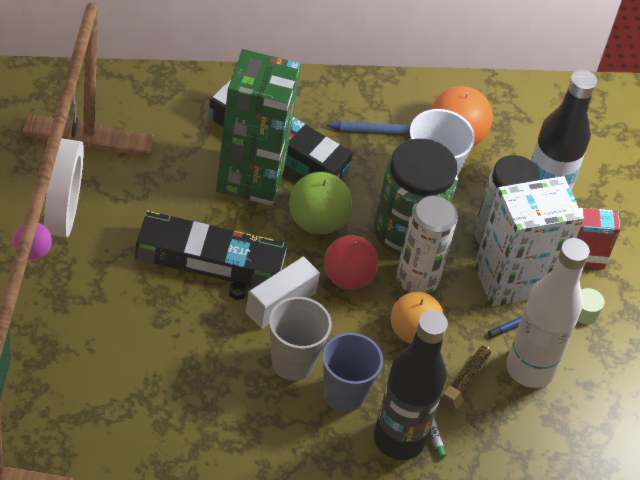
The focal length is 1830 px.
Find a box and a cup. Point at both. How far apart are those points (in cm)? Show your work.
Box: pixel (208, 249), depth ≈ 215.7 cm
Cup: pixel (350, 370), depth ≈ 209.9 cm
Offset across the image ≈ 21.7 cm
Depth offset = 215.7 - 209.9 = 5.8 cm
Distance = √(offset across the image² + depth offset²) = √(21.7² + 5.8²) = 22.5 cm
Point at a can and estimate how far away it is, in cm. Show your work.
Position in the image: (426, 244)
Opposite edges: (405, 239), (448, 250)
Size in pixels = √((448 - 405)² + (250 - 239)²) = 44 px
Physical size ≈ 5.1 cm
Distance = focal length × physical size / size in pixels = 1830 × 5.1 / 44 = 212.1 cm
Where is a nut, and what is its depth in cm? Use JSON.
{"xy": [236, 294], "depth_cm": 215.3}
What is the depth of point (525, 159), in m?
2.179
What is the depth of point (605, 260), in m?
2.238
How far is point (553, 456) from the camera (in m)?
2.081
